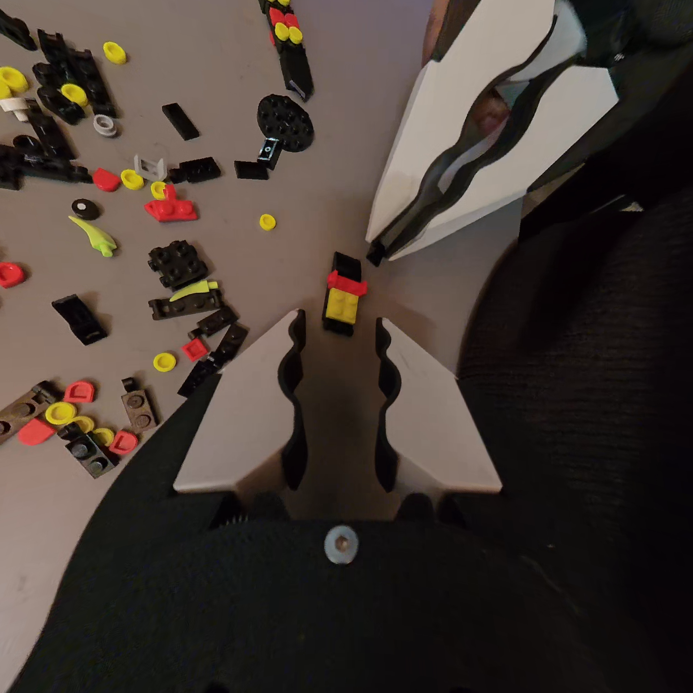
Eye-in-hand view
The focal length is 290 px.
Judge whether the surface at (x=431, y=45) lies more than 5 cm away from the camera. yes
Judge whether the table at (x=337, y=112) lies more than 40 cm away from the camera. no
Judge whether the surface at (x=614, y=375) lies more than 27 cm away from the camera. no
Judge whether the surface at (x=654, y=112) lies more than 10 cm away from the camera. yes
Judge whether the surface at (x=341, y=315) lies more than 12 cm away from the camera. yes
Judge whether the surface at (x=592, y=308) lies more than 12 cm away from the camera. yes
